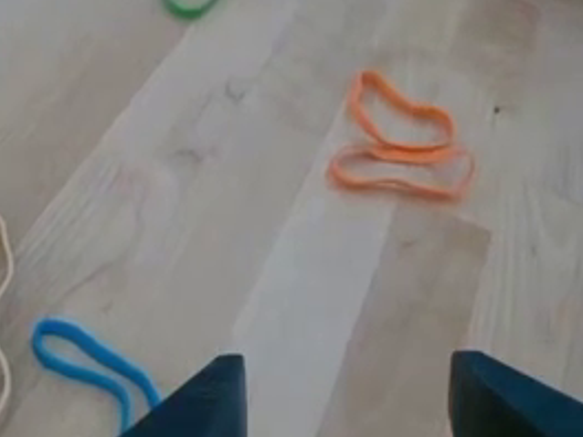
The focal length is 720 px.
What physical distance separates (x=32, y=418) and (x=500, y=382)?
0.674ft

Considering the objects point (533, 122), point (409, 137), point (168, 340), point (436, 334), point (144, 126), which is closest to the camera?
point (168, 340)

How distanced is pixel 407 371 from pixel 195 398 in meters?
0.22

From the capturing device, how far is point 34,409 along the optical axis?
0.25 meters

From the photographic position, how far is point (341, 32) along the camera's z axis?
427 millimetres

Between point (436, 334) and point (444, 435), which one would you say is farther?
point (436, 334)

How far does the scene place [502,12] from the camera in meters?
0.48

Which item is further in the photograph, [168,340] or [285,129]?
[285,129]

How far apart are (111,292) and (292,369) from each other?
80 millimetres

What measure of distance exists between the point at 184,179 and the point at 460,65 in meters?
0.20

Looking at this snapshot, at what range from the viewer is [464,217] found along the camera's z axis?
35.8 cm

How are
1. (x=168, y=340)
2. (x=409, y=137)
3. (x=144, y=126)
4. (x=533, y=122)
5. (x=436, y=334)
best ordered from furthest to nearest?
(x=533, y=122) > (x=409, y=137) > (x=144, y=126) > (x=436, y=334) > (x=168, y=340)

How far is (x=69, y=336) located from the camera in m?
0.27

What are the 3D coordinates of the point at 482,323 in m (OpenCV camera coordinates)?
(0.086, 0.047, 0.321)

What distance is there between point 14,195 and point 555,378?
0.25 m

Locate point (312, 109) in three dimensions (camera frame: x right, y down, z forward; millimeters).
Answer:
(11, -57, 381)

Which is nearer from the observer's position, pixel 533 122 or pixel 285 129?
pixel 285 129

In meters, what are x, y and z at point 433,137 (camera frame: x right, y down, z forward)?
(0.076, -0.043, 0.388)

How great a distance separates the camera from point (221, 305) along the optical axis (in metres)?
0.30

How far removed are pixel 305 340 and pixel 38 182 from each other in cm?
13.6

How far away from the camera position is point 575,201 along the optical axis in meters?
0.38

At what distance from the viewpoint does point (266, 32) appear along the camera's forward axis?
41.2cm

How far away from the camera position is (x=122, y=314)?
0.932 feet
